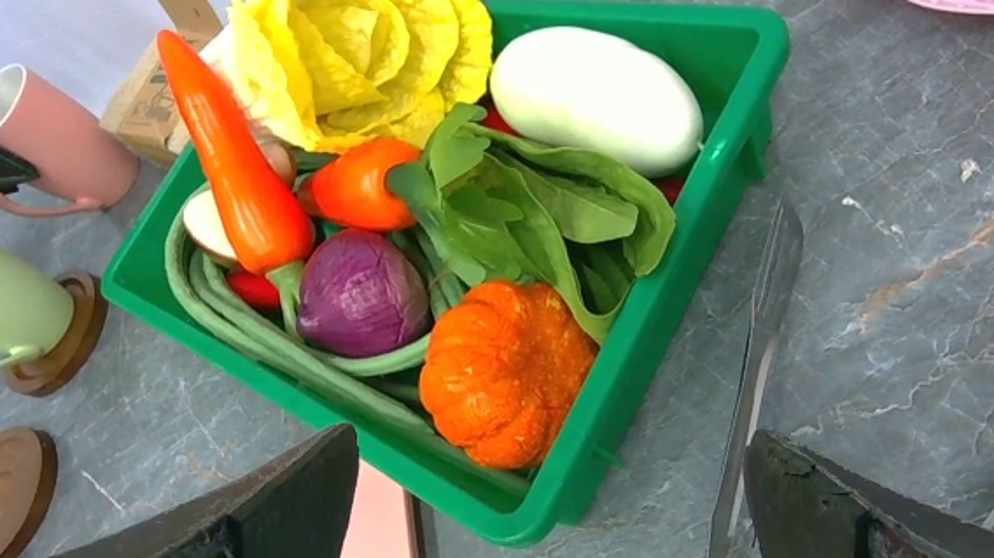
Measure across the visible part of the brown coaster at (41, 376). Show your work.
Actual size ≈ 10.4 cm
Edge pixels: (31, 396), (94, 276)
Size in the image = √((94 - 31)² + (396 - 276)²) = 136 px
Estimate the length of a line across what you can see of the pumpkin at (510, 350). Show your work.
Actual size ≈ 7.5 cm
Edge pixels: (462, 447), (544, 283)
Size in the image = √((544 - 462)² + (447 - 283)²) = 183 px
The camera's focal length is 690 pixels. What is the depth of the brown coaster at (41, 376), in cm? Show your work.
Distance from the camera = focal length · actual size / size in the image = 690 · 10.4 / 136 = 52.8 cm
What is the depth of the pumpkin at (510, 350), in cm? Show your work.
Distance from the camera = focal length · actual size / size in the image = 690 · 7.5 / 183 = 28.3 cm
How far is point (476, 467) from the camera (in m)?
0.31
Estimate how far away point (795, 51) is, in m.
0.35
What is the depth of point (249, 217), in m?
0.38
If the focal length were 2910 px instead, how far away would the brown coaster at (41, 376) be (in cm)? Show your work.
Distance from the camera = focal length · actual size / size in the image = 2910 · 10.4 / 136 = 222.5 cm
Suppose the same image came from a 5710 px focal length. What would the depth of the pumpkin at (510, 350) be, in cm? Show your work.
Distance from the camera = focal length · actual size / size in the image = 5710 · 7.5 / 183 = 234.0 cm
